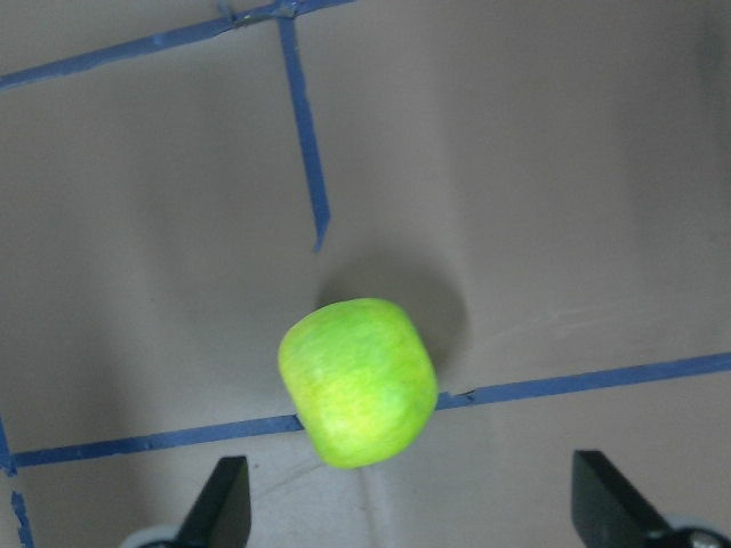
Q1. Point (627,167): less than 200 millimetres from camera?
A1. No.

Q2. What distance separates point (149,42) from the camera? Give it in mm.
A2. Somewhere near 310 millimetres.

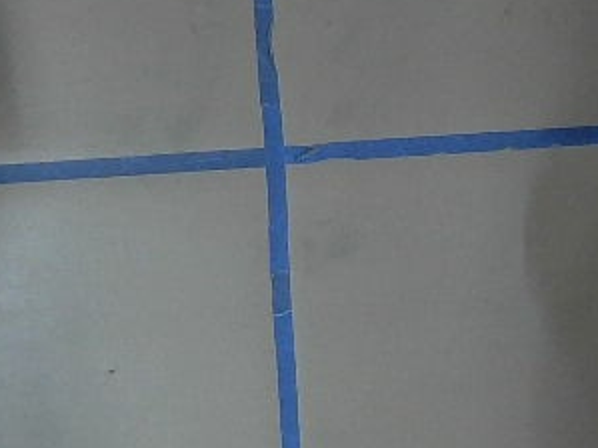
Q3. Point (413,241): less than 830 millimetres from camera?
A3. Yes.

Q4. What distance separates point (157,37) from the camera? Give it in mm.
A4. Somewhere near 470 millimetres.

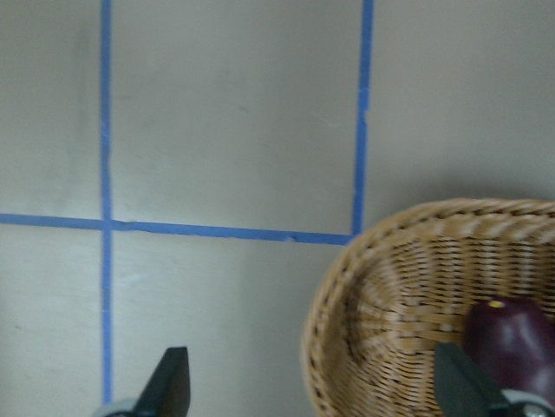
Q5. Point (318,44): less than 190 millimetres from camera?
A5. No.

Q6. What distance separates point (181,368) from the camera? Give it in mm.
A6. Somewhere near 135 millimetres.

